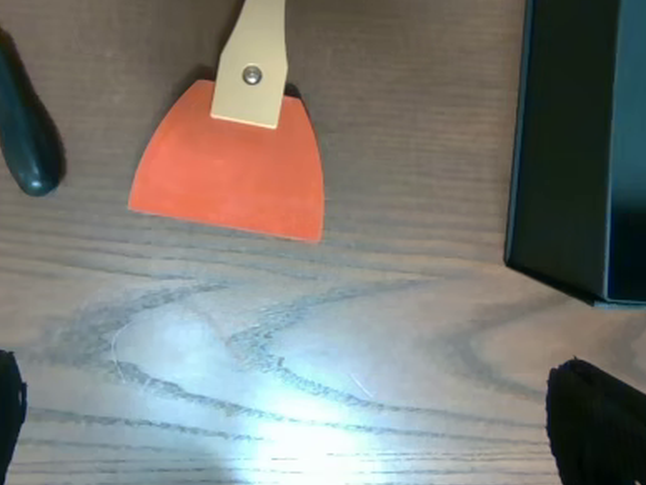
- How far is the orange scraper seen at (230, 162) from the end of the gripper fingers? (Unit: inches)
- around 7.2 inches
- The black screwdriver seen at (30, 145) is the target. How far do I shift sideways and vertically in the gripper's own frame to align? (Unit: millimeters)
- left: 123 millimeters / down: 20 millimeters
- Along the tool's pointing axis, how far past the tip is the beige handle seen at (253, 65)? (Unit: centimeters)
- around 19.6 centimeters
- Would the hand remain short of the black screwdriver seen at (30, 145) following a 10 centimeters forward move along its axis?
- yes
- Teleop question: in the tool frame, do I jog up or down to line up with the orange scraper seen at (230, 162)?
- down
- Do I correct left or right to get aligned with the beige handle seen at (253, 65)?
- left
